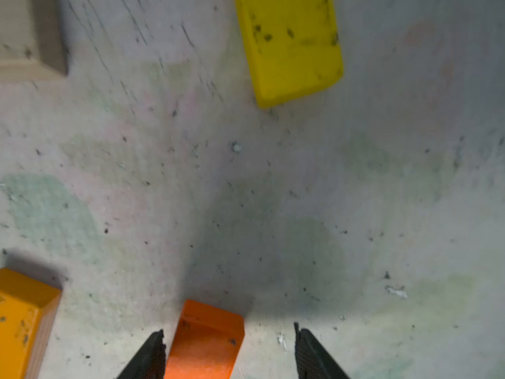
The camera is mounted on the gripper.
The yellow block at [290, 35] is located 4.3 inches from the end effector's fingertips.
To center the orange block at [209, 335] on the tool axis, the gripper moves 0.3 inches to the left and 0.1 inches up.
